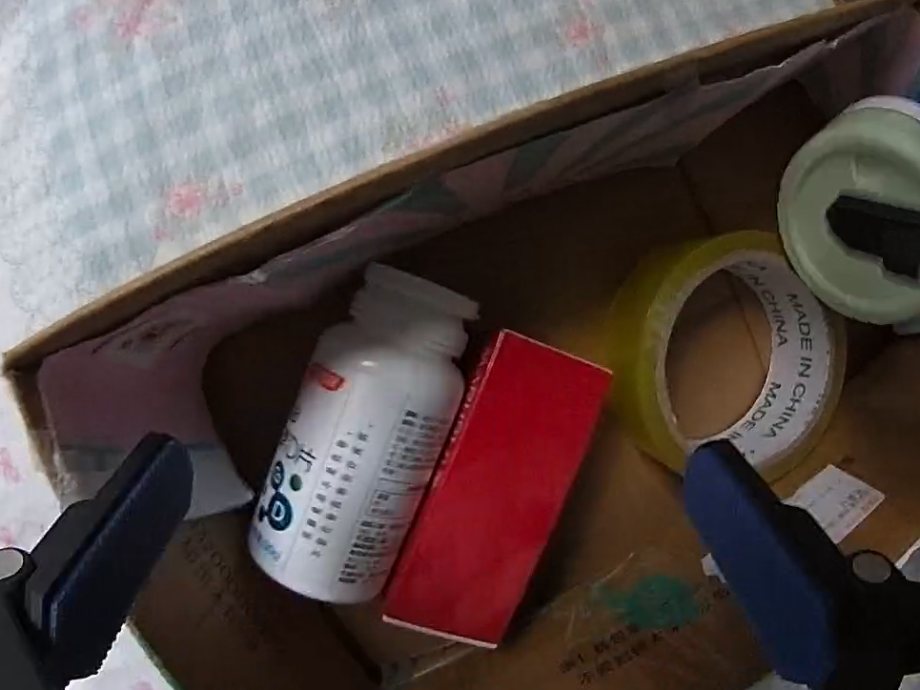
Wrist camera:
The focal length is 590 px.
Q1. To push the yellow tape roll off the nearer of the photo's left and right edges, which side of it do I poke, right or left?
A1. left

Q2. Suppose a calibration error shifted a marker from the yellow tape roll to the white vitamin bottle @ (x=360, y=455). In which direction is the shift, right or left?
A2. left

